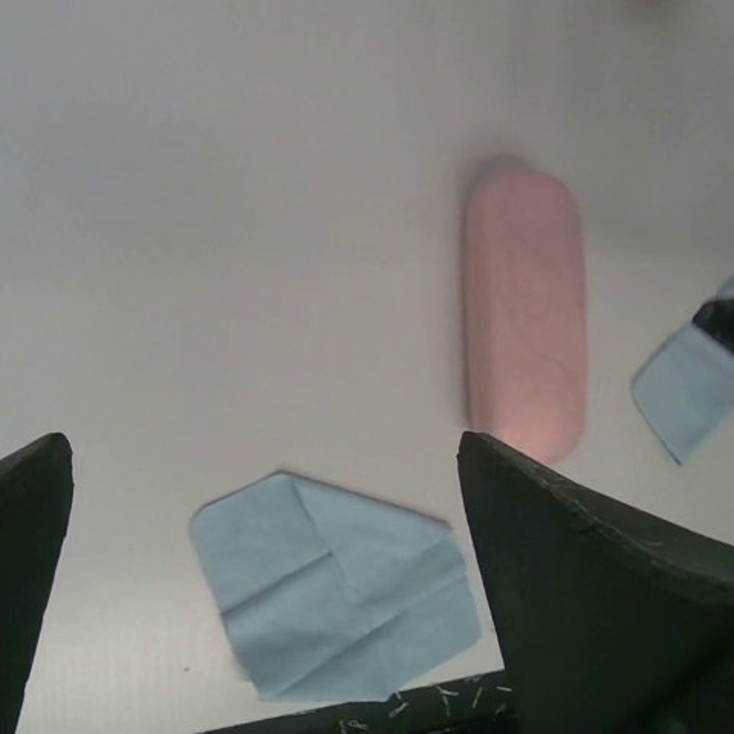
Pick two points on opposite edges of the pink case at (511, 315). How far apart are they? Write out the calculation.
Actual span ≈ 6.4 cm
Edges: (466, 317), (585, 314)
Span in the image = √((585 - 466)² + (317 - 314)²) = 119 px
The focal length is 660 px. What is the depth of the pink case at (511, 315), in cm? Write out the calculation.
Depth = focal length × actual span / span in the image = 660 × 6.4 / 119 = 35.5 cm
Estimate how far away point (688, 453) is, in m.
0.426
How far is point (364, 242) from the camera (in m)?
0.347
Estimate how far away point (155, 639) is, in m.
0.305
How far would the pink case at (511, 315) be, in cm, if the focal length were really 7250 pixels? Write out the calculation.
Depth = focal length × actual span / span in the image = 7250 × 6.4 / 119 = 389.9 cm
